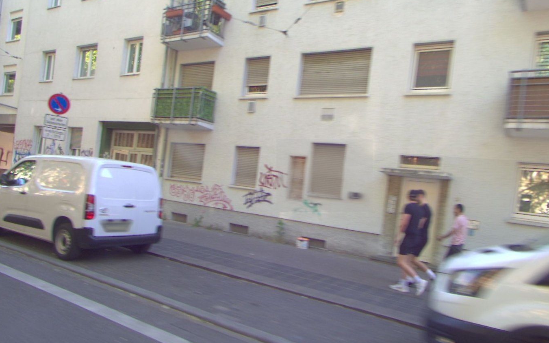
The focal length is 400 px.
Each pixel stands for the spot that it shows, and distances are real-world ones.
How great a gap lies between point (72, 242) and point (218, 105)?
7703 mm

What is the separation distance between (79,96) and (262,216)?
419 inches

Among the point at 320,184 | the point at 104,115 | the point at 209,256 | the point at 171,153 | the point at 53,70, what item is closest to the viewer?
the point at 209,256

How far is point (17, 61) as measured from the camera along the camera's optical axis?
2116 centimetres

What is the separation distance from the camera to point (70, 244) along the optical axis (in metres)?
6.82

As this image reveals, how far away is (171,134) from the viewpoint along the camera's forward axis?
1465cm

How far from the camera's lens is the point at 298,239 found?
10953 millimetres

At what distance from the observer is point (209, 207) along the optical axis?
43.8ft

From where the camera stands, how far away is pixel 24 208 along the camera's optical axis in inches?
300

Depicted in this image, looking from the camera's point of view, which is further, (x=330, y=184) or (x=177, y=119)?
(x=177, y=119)

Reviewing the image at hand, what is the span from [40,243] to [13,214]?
782 mm

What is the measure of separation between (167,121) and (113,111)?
3873 mm

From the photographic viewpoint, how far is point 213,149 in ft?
44.2

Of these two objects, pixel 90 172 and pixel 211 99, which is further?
pixel 211 99

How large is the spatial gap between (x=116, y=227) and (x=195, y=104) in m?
6.69

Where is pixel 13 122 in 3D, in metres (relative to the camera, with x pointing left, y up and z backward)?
(13.43, 2.39, -20.88)

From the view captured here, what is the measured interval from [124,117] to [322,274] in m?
11.2

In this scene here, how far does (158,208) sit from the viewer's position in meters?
7.94

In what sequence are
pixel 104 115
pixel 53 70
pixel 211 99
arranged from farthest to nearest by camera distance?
pixel 53 70, pixel 104 115, pixel 211 99

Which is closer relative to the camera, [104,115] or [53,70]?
[104,115]

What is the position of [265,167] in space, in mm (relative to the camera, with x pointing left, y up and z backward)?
(256, 95, -12245)

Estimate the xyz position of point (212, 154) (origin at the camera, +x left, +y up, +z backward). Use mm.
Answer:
(2058, 527, -13476)

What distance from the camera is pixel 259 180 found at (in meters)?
12.4
